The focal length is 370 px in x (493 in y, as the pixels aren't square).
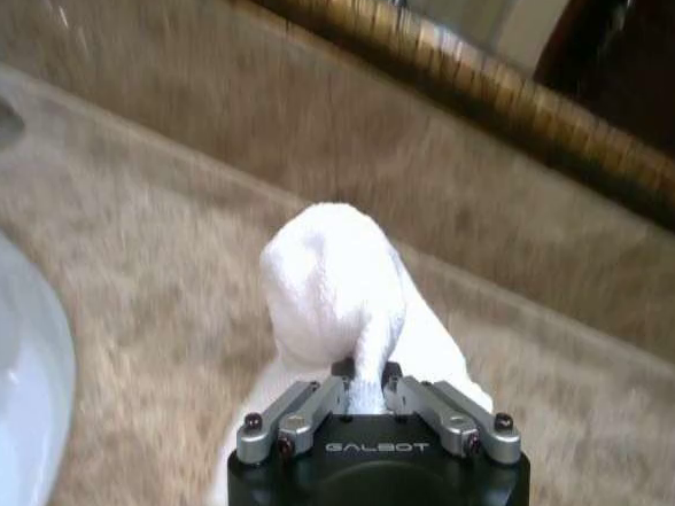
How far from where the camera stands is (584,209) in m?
0.378

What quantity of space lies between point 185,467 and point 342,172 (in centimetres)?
24.5

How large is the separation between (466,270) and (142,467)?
349mm

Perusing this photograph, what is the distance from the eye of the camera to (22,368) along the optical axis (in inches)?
9.85

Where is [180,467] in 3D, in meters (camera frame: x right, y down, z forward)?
(-0.098, 0.101, 0.235)

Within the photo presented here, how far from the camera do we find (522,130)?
337mm

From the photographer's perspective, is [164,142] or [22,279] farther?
[164,142]

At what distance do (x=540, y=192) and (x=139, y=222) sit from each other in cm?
38.4

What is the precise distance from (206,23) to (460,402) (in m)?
0.312

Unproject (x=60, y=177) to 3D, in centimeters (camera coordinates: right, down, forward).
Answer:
(-24.0, -4.9, 32.5)

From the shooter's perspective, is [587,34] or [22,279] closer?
[22,279]

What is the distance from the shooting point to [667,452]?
39.3cm

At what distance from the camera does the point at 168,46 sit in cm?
33.9

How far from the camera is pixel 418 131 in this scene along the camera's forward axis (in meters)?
0.355

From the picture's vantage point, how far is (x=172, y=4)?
320mm

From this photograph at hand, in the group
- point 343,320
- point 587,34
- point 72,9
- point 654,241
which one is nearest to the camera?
point 343,320

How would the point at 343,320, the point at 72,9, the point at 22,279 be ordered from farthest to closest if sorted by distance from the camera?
the point at 72,9 > the point at 22,279 > the point at 343,320

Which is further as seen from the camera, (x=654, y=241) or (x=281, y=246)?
(x=654, y=241)

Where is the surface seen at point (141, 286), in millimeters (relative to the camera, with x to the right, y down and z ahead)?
(-154, 19, 295)

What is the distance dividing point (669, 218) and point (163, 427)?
0.481m

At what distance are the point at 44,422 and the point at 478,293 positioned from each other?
15.86 inches

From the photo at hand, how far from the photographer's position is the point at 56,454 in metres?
0.220

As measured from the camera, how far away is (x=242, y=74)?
1.131 ft
